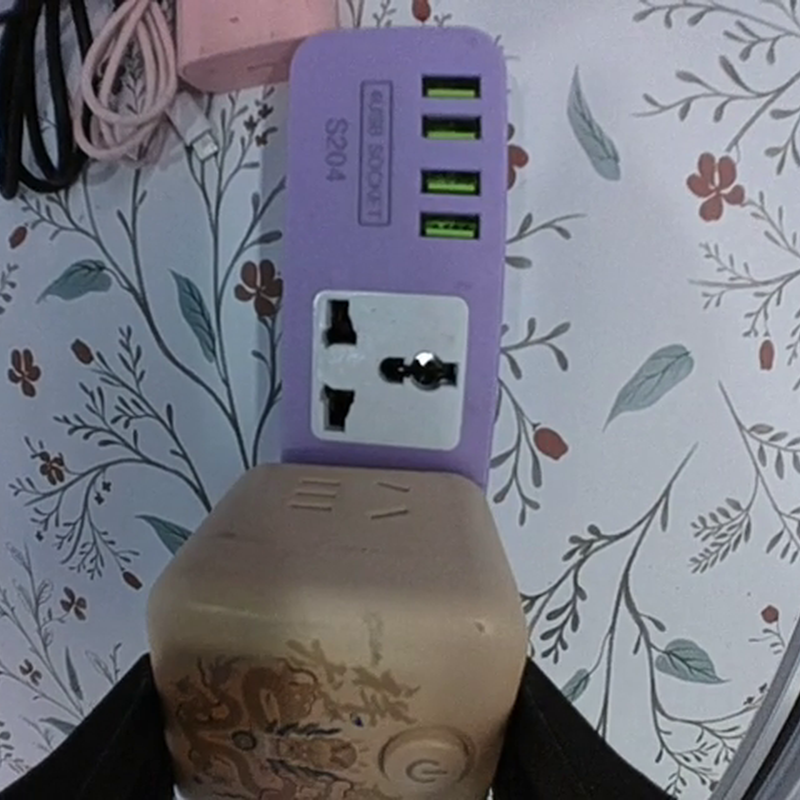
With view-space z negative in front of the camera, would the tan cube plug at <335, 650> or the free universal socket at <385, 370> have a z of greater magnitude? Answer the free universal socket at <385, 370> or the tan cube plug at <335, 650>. The free universal socket
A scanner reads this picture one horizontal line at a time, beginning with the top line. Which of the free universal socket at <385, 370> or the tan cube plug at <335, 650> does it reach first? The free universal socket
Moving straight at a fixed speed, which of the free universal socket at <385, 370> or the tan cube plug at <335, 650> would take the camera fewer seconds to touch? The tan cube plug
